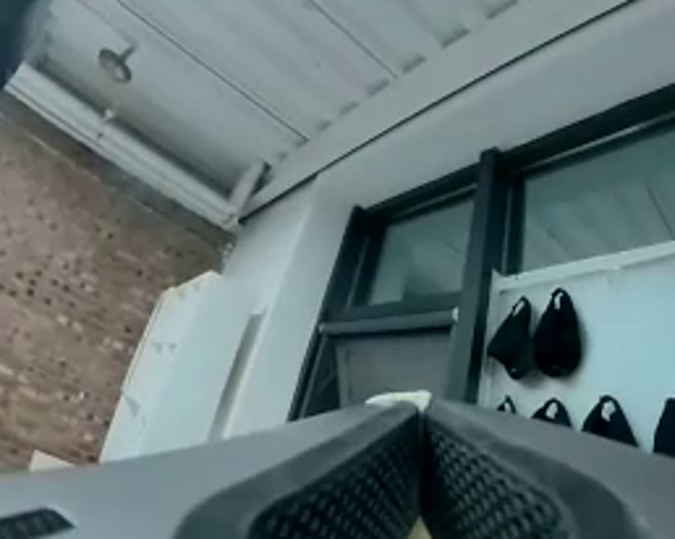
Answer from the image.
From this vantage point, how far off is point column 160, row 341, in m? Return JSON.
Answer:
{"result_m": 2.027}
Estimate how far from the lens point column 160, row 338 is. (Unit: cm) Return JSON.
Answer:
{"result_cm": 206.6}
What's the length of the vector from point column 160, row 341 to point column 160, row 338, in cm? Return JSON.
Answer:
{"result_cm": 4.3}
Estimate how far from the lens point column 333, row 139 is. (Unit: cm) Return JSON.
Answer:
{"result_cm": 208.6}
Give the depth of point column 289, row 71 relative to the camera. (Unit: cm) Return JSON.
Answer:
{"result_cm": 187.2}
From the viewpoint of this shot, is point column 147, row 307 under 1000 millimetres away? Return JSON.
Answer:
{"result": false}
